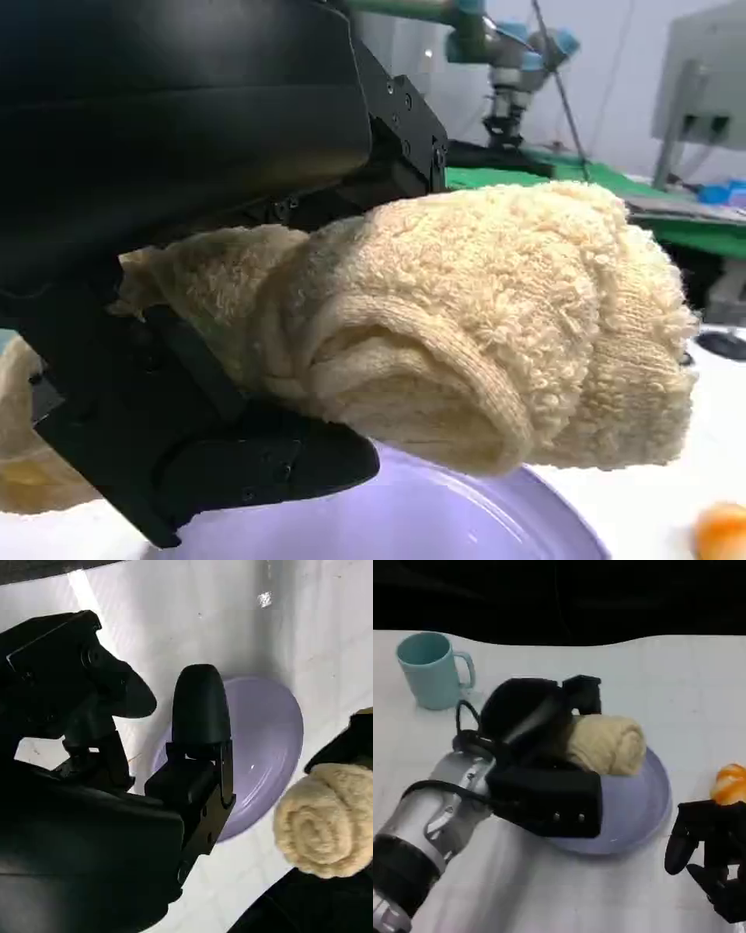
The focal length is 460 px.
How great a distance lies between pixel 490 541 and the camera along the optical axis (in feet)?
0.739

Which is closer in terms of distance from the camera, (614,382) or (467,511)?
(614,382)

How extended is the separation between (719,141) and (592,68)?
2.085ft

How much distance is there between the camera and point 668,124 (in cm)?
126.4

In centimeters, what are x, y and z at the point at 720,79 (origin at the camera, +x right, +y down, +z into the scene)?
(83.8, -49.7, 111.3)

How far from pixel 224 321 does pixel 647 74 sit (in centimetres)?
191.5

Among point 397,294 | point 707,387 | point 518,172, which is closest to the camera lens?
point 397,294

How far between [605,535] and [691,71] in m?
1.336

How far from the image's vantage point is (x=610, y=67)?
1.598 meters

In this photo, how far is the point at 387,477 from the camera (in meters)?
0.258

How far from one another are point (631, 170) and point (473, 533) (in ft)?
5.858

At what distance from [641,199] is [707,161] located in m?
0.885

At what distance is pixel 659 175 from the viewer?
1277 mm

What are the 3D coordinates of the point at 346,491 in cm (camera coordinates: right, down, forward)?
(-1.8, 11.4, 24.8)

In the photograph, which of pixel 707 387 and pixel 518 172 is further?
pixel 518 172

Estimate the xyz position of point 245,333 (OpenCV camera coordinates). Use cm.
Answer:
(-2.6, 1.0, 8.9)

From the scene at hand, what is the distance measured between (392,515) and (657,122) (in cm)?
151.3

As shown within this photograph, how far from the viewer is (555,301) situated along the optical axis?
0.079 metres

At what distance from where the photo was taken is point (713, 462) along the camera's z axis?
1.007 feet

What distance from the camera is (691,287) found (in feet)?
2.448

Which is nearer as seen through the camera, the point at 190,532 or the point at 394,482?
the point at 190,532

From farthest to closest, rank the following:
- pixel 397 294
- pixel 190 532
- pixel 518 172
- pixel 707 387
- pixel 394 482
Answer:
pixel 518 172, pixel 707 387, pixel 394 482, pixel 190 532, pixel 397 294

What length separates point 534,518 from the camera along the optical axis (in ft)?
0.750
